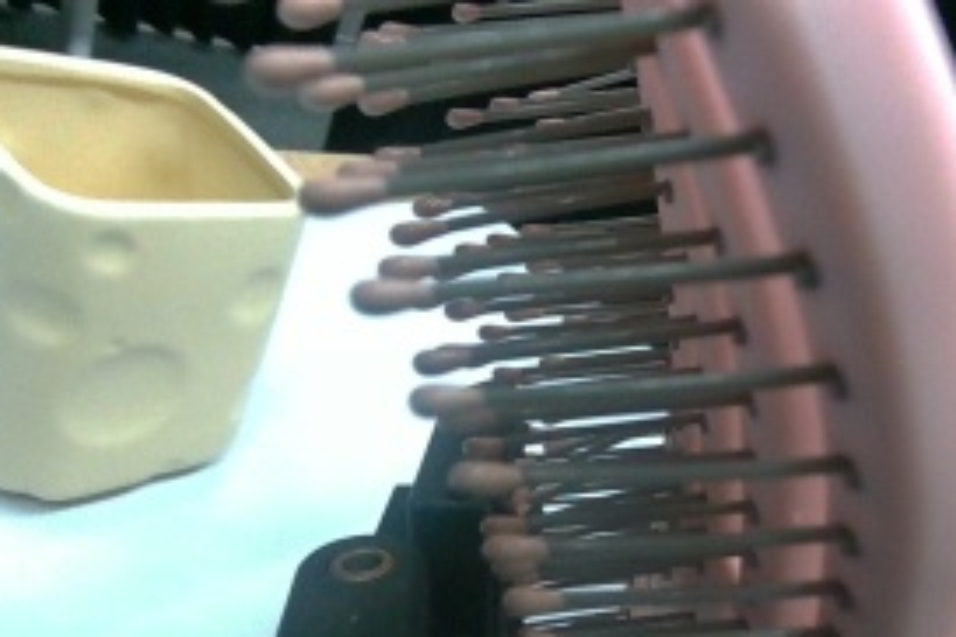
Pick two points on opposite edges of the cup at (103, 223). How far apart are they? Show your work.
Actual size ≈ 13.2 cm
Opposite edges: (103, 64), (103, 491)
Apparent size = 491 - 64 = 427 px
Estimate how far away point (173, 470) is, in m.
0.26
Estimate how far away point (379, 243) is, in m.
0.47
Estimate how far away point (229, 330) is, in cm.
23.2
